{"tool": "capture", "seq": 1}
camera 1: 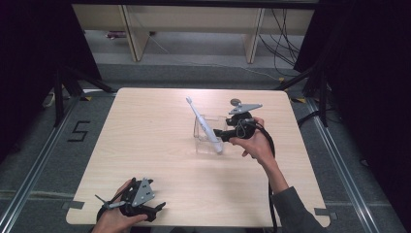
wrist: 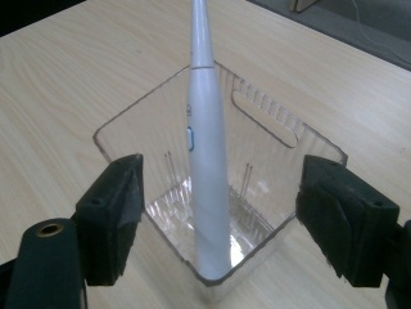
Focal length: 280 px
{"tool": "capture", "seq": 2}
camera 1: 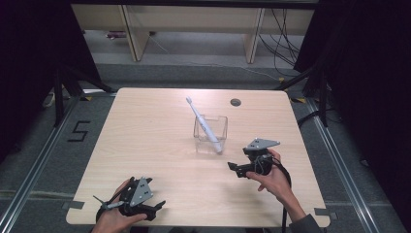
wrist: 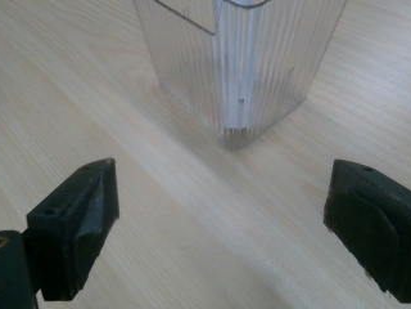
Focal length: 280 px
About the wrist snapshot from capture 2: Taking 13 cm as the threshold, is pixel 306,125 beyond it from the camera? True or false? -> true
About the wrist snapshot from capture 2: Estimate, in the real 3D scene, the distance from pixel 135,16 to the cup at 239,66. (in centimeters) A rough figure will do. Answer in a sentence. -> distance from pixel 135,16 to the cup at 239,66 is roughly 22 cm
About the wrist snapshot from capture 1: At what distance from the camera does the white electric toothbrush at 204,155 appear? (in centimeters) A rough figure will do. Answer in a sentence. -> The z-distance from the camera to the white electric toothbrush at 204,155 is 17 cm.
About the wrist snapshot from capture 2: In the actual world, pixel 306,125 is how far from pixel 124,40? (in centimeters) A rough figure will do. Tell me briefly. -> The distance of pixel 306,125 from pixel 124,40 is about 19 cm.
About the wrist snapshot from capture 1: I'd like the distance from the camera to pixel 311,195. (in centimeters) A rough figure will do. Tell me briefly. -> Looking through the camera, pixel 311,195 is about 9 cm away.
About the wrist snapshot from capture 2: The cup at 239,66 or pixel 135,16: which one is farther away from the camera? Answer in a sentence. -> When the cup at 239,66 and pixel 135,16 are compared by camera distance, the farther is pixel 135,16.
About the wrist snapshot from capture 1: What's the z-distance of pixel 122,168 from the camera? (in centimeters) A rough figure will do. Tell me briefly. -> Measured from the camera, pixel 122,168 is 9 cm away.
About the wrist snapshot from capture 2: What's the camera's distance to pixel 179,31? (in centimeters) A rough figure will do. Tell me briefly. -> Along the camera's viewing axis, pixel 179,31 is 16 cm out.
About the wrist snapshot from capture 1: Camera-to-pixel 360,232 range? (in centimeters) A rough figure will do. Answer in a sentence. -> Relative to the camera, pixel 360,232 sits at a depth of 7 cm.
